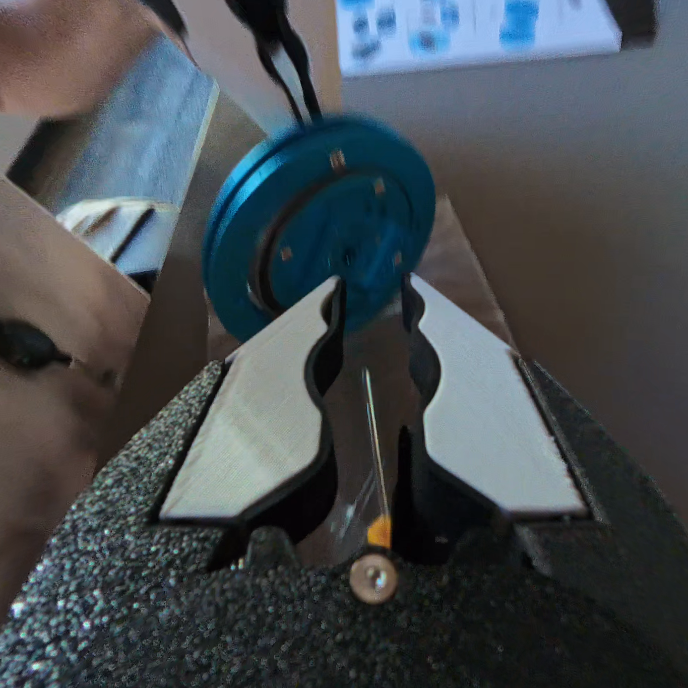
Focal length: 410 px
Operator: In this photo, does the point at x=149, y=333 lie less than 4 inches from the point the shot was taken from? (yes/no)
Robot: no
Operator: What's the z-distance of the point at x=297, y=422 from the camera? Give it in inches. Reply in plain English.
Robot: The point at x=297, y=422 appears at a camera distance of 3.2 inches.
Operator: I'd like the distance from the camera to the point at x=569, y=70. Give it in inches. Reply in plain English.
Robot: The z-distance from the camera to the point at x=569, y=70 is 12.5 inches.
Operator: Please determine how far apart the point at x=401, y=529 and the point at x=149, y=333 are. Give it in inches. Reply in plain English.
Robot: The distance from the point at x=401, y=529 to the point at x=149, y=333 is 7.6 inches.
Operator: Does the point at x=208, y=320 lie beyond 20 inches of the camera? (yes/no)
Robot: no
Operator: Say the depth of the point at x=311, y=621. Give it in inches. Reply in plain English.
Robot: The distance from the camera to the point at x=311, y=621 is 2.0 inches.
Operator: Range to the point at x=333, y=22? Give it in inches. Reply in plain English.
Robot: Measured from the camera, the point at x=333, y=22 is 6.2 inches away.
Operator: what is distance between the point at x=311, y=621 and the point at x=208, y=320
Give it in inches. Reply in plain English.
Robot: The estimated distance from the point at x=208, y=320 to the point at x=311, y=621 is 9.3 inches.
